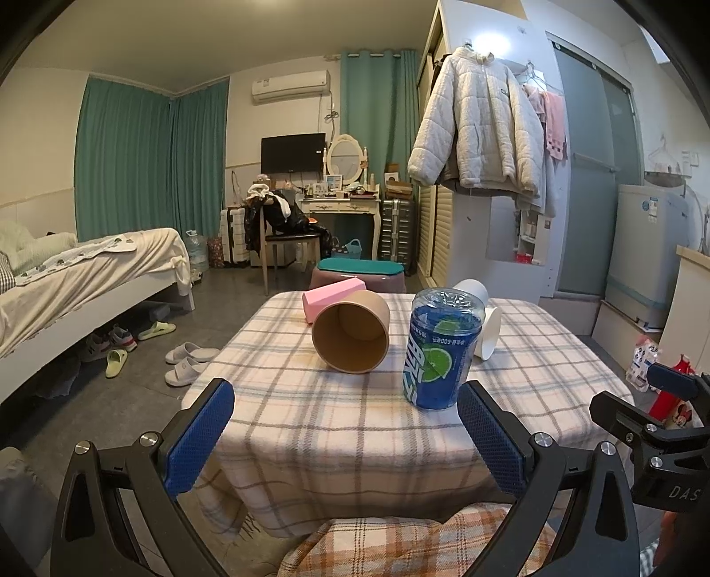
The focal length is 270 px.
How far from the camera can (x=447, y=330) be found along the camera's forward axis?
22.1 cm

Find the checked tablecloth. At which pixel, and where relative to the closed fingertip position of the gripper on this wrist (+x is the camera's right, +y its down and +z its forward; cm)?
(355, 426), offset (1.0, 7.9, 10.5)

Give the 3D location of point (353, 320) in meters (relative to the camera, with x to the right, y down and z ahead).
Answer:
(0.011, 0.022, 0.366)

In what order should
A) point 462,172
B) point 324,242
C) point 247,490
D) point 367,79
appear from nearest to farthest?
point 247,490 < point 462,172 < point 324,242 < point 367,79

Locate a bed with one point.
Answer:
(84, 275)

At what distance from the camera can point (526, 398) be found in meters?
0.249

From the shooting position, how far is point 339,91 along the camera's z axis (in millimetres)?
2292

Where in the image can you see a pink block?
(330, 297)

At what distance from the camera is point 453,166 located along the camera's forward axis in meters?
1.014

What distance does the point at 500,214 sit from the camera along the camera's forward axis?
52.10 inches

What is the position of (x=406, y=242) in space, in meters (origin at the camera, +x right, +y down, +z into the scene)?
(0.566, -0.564, 2.426)

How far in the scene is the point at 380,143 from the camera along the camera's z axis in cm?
246.4

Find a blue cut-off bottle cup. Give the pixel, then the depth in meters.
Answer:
[439,349], 0.228 meters

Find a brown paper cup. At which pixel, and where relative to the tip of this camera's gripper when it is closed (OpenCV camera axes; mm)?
[352,331], offset (10, 2, 240)

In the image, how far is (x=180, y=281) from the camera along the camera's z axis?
60.53 inches

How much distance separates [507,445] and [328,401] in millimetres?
223

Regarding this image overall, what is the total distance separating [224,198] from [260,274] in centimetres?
125.9

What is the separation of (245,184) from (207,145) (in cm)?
86.0

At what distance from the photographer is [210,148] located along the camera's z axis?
2745mm

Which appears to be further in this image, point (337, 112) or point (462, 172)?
point (337, 112)

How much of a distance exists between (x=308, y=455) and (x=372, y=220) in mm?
2503

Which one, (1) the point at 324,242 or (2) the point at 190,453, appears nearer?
(2) the point at 190,453
